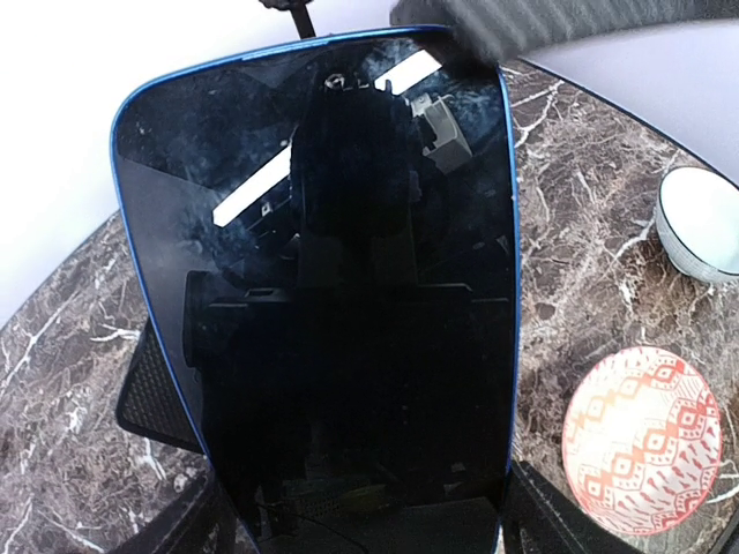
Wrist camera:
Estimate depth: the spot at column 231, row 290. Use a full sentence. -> Along the camera's viewing axis, the spot at column 231, row 290 is 2.6 in out.
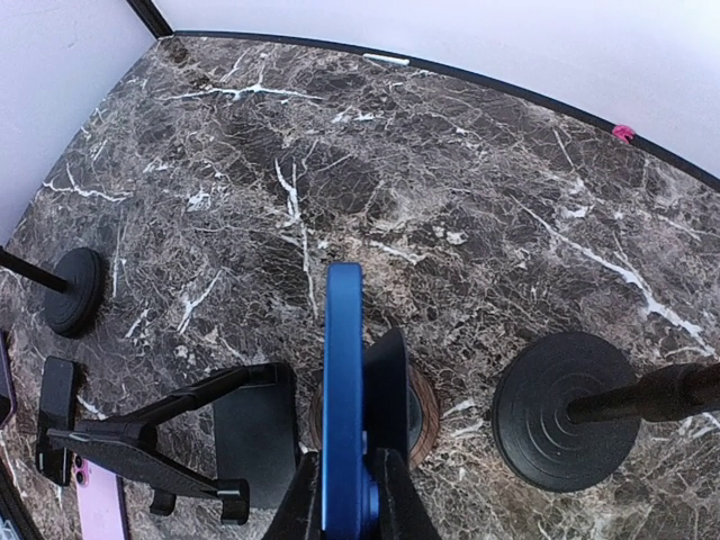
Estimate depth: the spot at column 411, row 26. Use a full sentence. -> Along the camera's viewing axis, the spot at column 411, row 26 is 14.3 in out.
